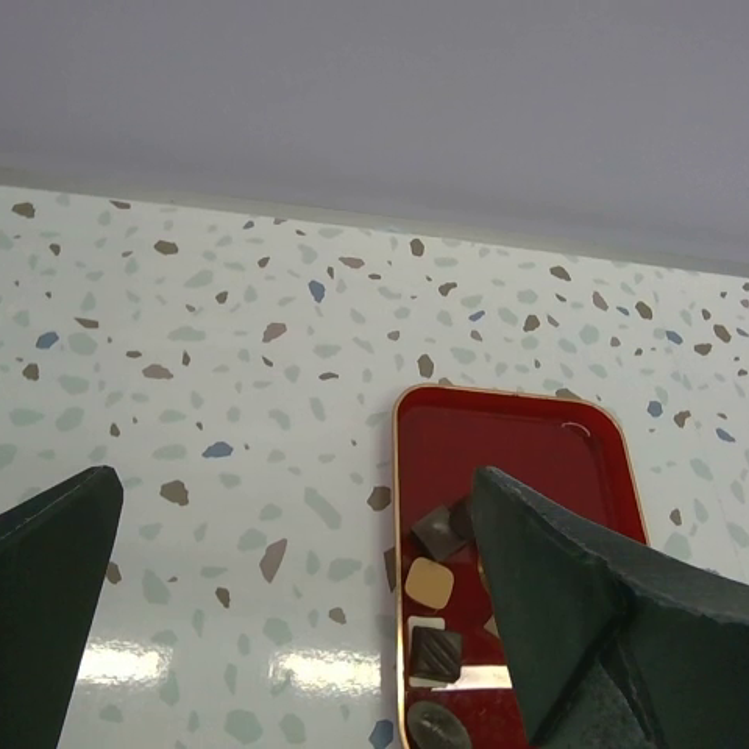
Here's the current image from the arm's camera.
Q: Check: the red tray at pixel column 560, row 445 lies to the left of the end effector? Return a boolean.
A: false
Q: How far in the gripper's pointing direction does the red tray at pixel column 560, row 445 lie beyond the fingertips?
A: 6.9 inches
